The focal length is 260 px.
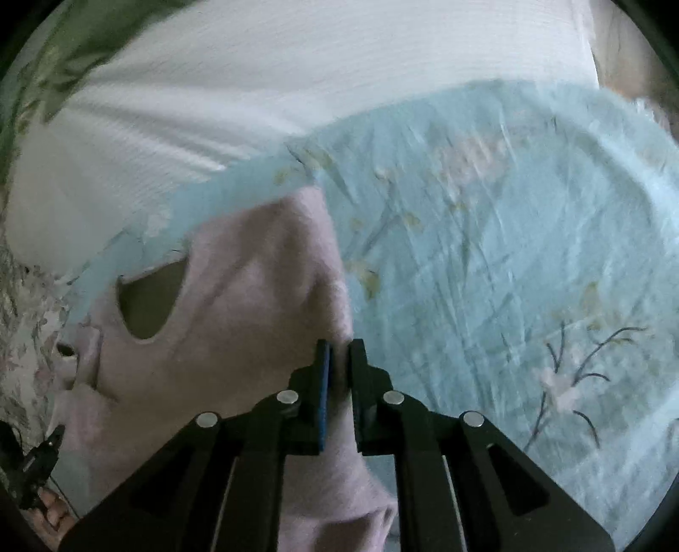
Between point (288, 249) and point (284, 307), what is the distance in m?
0.039

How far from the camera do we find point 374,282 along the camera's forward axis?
141mm

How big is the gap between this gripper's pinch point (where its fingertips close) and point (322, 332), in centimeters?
1.6

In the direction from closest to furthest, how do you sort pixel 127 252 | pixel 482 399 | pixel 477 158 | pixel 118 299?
pixel 482 399
pixel 477 158
pixel 118 299
pixel 127 252

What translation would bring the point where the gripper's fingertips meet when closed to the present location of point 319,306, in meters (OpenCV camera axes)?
(-0.011, -0.022, 0.019)

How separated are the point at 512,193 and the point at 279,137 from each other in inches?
11.81

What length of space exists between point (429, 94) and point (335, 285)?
24.8 centimetres

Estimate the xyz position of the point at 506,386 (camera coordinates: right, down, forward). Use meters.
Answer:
(0.078, 0.049, 0.095)

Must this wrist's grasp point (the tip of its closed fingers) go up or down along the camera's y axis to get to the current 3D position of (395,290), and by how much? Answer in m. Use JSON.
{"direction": "up", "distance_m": 0.031}

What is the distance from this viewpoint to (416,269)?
5.32 inches

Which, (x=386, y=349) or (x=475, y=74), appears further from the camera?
(x=475, y=74)

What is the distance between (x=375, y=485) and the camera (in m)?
0.106

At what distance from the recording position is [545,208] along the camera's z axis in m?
0.120

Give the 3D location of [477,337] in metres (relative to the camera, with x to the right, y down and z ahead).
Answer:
(0.067, 0.027, 0.109)

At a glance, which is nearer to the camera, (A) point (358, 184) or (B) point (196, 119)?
(A) point (358, 184)

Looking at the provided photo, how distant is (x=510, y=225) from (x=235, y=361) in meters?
0.199

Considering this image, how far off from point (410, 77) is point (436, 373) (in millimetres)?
338

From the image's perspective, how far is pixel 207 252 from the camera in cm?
21.6

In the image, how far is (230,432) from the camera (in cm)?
6.7

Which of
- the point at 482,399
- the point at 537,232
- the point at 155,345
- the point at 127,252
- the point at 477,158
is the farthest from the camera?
the point at 127,252

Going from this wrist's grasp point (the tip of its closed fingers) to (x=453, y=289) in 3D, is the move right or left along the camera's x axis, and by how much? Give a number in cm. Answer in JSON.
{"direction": "right", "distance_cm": 5.8}

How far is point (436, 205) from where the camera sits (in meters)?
0.148

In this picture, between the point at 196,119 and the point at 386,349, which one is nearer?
the point at 386,349

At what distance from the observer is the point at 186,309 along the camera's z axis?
0.208 m

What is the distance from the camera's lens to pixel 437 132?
0.182 m

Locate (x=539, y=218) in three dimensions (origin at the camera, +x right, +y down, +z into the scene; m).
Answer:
(0.122, -0.037, 0.119)

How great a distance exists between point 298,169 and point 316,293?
187 millimetres
